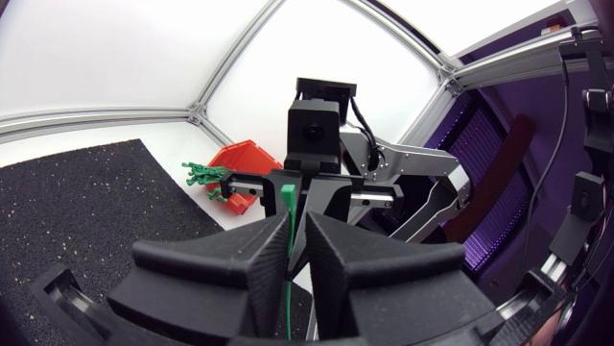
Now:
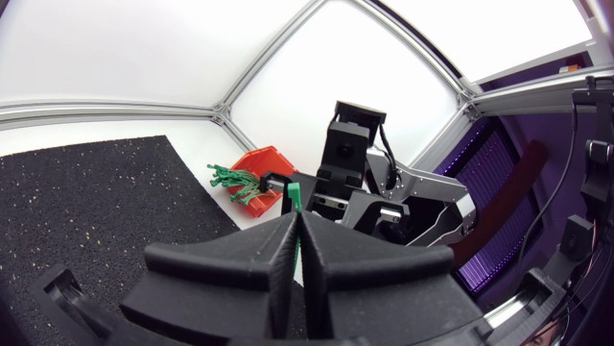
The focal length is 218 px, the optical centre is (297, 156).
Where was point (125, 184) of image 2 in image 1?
[99, 190]
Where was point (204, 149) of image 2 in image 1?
[184, 151]
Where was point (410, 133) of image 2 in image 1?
[392, 114]
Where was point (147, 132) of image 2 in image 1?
[121, 137]
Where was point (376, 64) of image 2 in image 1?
[350, 47]
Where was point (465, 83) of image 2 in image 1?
[444, 58]
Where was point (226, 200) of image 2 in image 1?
[205, 199]
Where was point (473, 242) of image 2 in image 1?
[468, 221]
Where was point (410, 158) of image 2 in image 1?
[394, 139]
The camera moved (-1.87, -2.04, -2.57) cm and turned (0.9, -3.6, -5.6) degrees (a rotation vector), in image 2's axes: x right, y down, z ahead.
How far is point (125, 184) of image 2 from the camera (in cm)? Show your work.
Match in image 1: (99, 190)
Lens distortion: too large to triangulate
Depth by eye ≈ 31.5 cm
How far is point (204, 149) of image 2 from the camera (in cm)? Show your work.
Match in image 1: (184, 151)
Lens distortion: too large to triangulate
Depth by eye ≈ 64.7 cm
